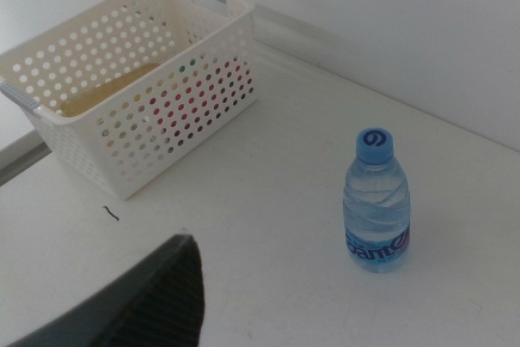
(1) To pick up the bottle near x=375, y=204, how wide is it across (meters)? Answer in a sentence.
Solution: Measured across, the bottle near x=375, y=204 comes to 0.059 m.
(2) Estimate the camera's range to the bottle near x=375, y=204. (Unit: meters) Answer in a sentence.
Solution: Measured from the camera, the bottle near x=375, y=204 is 0.467 m away.
